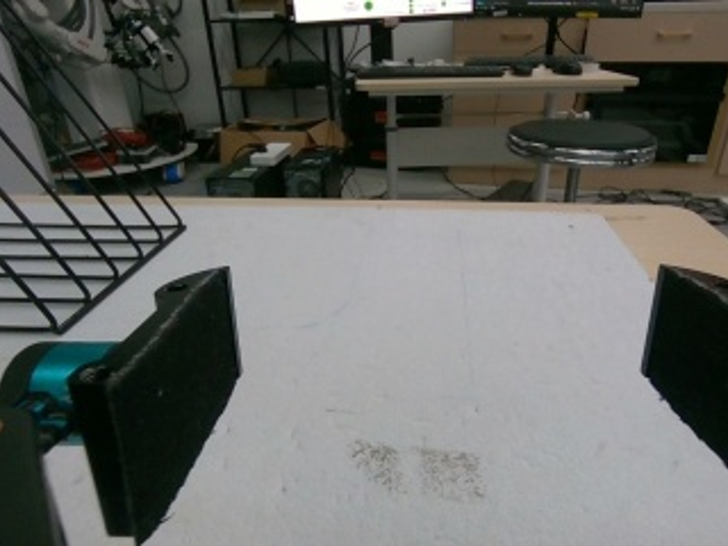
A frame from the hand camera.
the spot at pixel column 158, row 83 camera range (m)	3.33
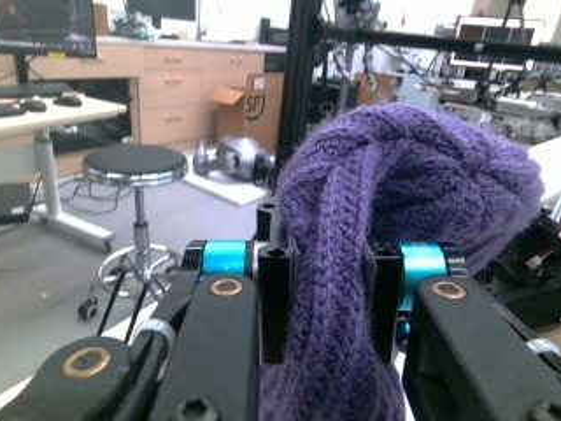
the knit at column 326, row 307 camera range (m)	0.08
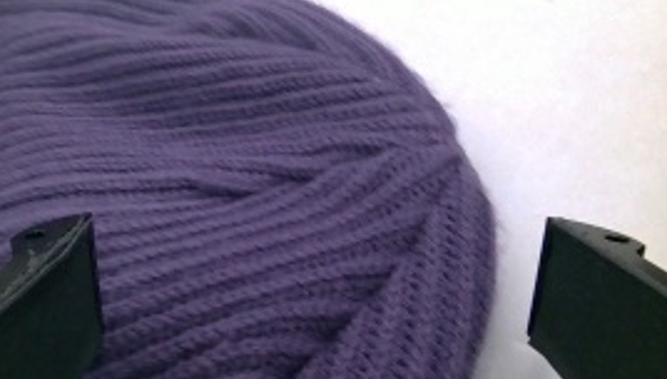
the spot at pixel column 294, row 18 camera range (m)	0.15
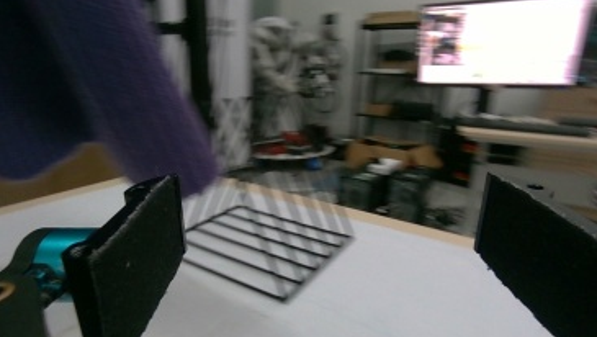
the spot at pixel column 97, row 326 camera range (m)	0.06
